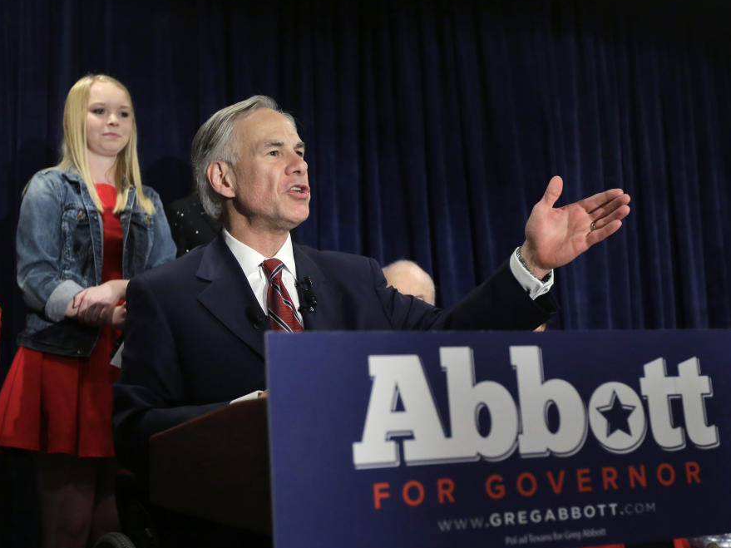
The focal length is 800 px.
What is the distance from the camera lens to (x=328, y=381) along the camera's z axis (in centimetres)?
74

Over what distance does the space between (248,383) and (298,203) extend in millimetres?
490

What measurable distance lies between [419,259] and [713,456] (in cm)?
284

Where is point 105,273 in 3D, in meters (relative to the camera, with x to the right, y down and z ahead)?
(-0.75, 0.00, 2.31)

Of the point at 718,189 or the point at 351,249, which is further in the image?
the point at 718,189

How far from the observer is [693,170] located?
4601 mm

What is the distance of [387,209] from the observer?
3.75m

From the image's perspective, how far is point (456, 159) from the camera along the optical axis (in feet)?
12.8

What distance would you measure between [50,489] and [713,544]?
1681 mm

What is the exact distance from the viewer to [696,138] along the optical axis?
469 cm

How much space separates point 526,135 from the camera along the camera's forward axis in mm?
4047

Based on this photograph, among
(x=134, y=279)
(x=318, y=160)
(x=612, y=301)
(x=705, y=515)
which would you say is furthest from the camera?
(x=612, y=301)

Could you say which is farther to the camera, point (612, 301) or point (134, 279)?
point (612, 301)

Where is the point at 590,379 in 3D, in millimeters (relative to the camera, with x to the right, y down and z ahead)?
(240, 113, 858)

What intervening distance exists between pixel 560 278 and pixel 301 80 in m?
1.63

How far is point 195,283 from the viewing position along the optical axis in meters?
1.55

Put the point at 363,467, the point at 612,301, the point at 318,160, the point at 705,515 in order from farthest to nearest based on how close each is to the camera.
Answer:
the point at 612,301 → the point at 318,160 → the point at 705,515 → the point at 363,467

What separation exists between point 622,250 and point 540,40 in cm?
119

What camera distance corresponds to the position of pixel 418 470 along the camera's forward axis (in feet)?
2.49

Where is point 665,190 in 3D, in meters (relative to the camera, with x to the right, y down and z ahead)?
(1.68, -0.47, 4.50)

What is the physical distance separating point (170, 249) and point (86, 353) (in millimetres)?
433

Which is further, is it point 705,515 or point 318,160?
point 318,160

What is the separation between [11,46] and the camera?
2.91m
